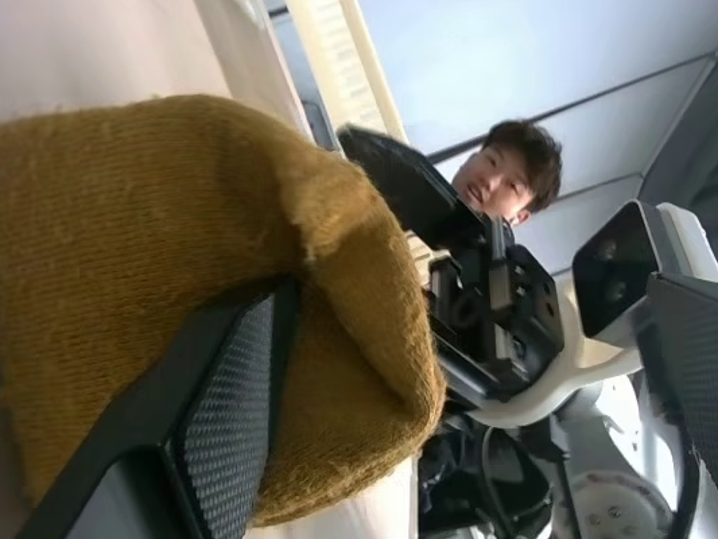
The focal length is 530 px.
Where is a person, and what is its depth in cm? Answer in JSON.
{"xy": [507, 177], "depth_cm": 94.2}
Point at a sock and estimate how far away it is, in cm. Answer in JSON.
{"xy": [155, 210], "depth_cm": 9.1}
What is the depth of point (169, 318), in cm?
9.3
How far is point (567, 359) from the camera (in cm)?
19.9
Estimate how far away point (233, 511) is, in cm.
6.9
